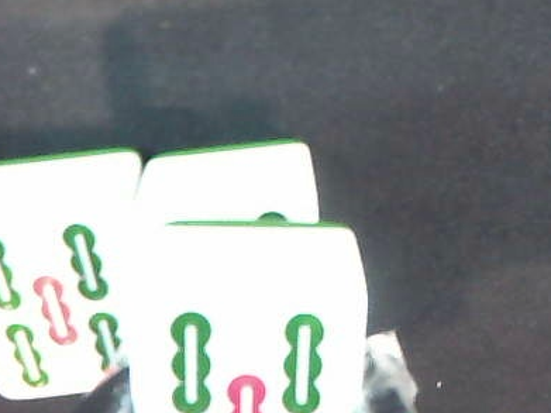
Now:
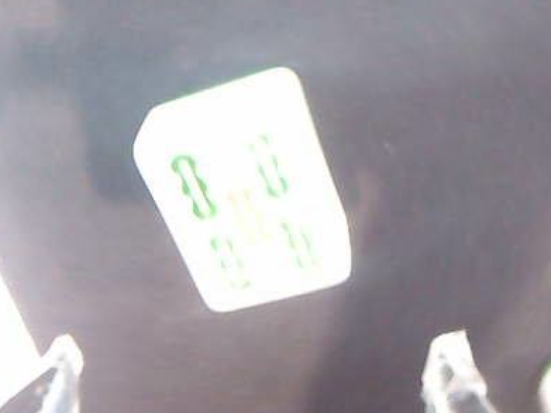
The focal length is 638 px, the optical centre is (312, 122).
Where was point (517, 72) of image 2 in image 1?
out of view
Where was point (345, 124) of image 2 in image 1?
out of view
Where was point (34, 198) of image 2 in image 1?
out of view
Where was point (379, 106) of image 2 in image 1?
out of view
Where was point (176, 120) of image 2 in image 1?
out of view
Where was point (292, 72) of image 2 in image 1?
out of view
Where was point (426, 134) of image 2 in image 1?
out of view
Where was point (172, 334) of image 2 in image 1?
out of view
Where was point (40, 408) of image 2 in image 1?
on the gripper
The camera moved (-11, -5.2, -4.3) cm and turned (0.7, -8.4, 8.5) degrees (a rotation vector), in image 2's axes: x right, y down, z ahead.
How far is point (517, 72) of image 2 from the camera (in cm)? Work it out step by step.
Match in image 1: out of view, so can't triangulate
Estimated depth ≈ 14.9 cm
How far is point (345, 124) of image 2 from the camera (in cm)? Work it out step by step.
Match in image 1: out of view, so can't triangulate
Estimated depth ≈ 15.3 cm
